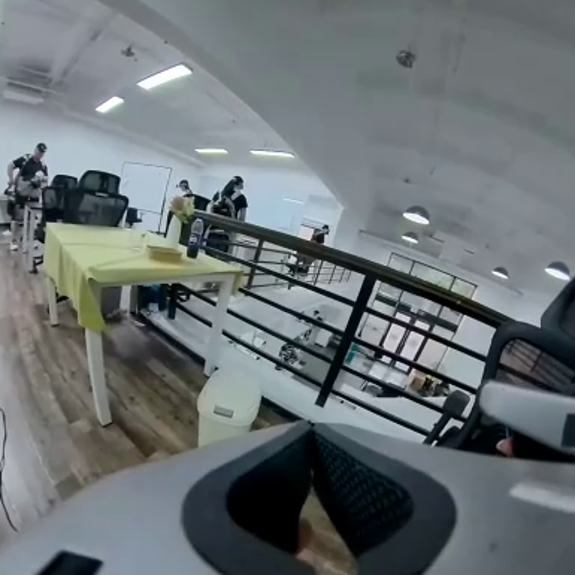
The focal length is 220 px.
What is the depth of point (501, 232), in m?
4.219
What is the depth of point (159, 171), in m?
3.589
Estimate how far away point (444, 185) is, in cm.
370.1
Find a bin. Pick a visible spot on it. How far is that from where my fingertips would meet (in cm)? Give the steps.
Where the fingertips would meet: at (318, 416), depth: about 11.0 cm
Bin: at (227, 403), depth: about 75.6 cm
Ahead = object depth - fingertip depth = 75.6 - 11.0 = 64.6 cm
Right of the fingertips: about -27.9 cm
Down from the fingertips: about 27.4 cm
Straight-line distance = sqrt(ahead^2 + right^2 + down^2) = sqrt(64.6^2 + (-27.9)^2 + 27.4^2) = 75.5 cm
